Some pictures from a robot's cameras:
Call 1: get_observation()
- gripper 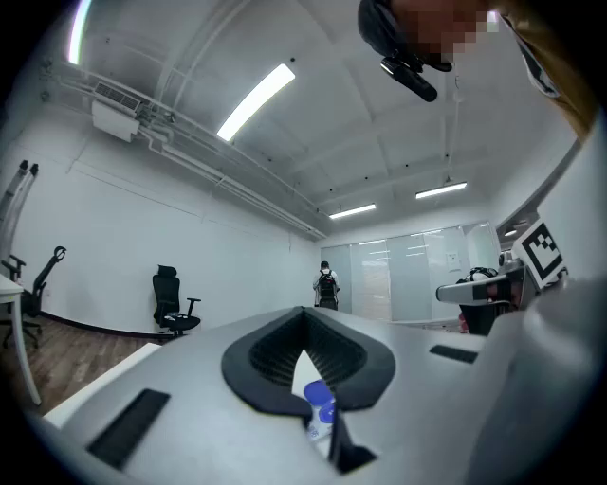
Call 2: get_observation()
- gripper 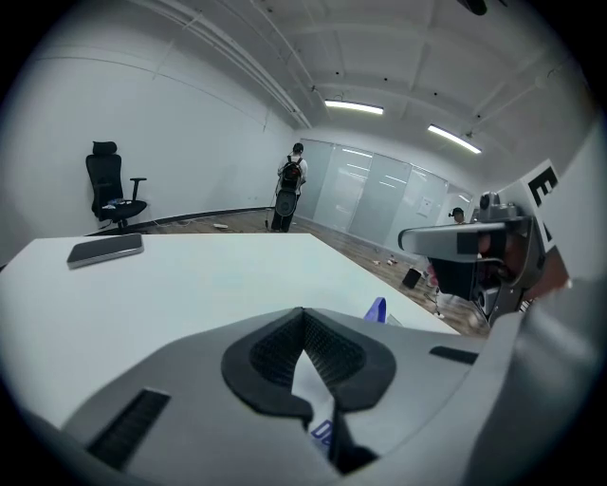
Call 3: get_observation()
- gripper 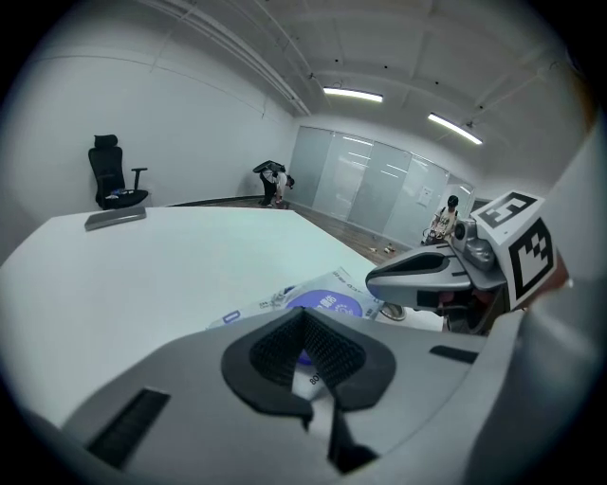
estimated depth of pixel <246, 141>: 2.63 m
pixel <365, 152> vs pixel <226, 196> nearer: pixel <226, 196>
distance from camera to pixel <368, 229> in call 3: 3.86 m
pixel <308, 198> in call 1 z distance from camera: 4.46 m
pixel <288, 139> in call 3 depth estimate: 3.83 m
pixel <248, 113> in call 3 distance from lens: 2.27 m
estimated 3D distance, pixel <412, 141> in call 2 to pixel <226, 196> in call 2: 4.81 m
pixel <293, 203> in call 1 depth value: 4.27 m
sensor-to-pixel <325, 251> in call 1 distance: 5.03 m
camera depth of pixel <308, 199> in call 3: 4.28 m
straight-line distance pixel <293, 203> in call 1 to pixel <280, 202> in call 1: 0.59 m
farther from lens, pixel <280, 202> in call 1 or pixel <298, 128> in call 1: pixel <280, 202> in call 1
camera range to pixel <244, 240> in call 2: 0.34 m
